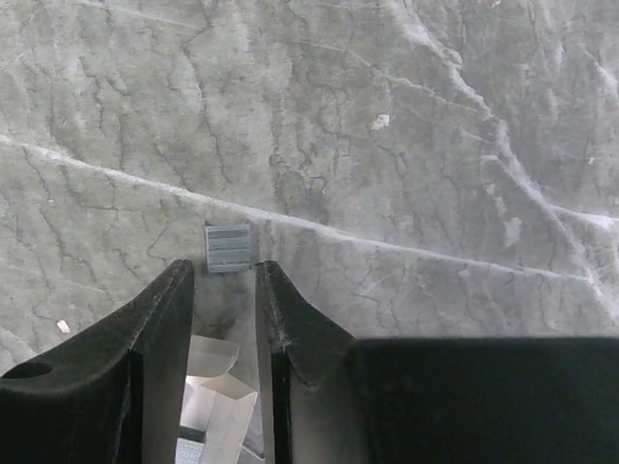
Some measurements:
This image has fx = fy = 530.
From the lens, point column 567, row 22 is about 15.1 centimeters away.
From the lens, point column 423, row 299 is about 17.0 centimeters away.
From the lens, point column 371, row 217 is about 15.7 centimeters away.
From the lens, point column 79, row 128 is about 13.2 centimeters away.
